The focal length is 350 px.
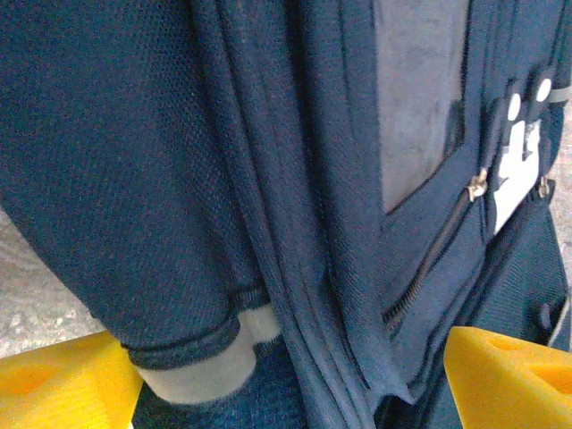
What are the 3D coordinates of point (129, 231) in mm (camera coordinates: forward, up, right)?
(63, -3, -29)

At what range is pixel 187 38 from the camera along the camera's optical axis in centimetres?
6.2

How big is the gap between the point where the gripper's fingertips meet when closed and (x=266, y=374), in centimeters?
1.0

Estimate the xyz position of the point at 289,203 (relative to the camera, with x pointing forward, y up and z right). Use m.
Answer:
(0.076, 0.003, 0.000)

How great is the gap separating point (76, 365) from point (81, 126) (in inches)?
1.84

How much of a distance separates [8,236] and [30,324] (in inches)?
1.09

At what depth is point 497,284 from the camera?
18.9 cm

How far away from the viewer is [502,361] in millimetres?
70

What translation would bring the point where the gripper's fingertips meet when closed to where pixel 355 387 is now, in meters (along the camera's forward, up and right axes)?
(0.007, -0.014, 0.017)

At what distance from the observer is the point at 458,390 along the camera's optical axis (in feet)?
0.28

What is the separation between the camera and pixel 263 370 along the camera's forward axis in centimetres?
8.6

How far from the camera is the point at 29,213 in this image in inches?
2.37

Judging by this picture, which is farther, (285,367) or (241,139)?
(285,367)

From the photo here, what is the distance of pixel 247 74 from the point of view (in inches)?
2.52

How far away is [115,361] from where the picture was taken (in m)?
0.08

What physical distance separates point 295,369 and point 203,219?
0.04 meters

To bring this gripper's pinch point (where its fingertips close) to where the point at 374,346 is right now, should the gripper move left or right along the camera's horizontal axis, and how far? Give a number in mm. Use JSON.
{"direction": "right", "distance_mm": 22}

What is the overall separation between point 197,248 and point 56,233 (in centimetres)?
2.5

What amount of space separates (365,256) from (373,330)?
23 millimetres

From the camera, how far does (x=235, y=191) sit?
72mm

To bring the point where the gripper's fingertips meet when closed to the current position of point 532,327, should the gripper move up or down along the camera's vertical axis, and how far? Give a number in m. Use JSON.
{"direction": "down", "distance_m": 0.041}

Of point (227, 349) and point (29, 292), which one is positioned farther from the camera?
point (29, 292)

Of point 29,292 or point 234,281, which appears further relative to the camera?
point 29,292

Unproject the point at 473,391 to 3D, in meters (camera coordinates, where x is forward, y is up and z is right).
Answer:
(0.080, -0.040, 0.042)

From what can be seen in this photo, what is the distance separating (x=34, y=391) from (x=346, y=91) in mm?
82
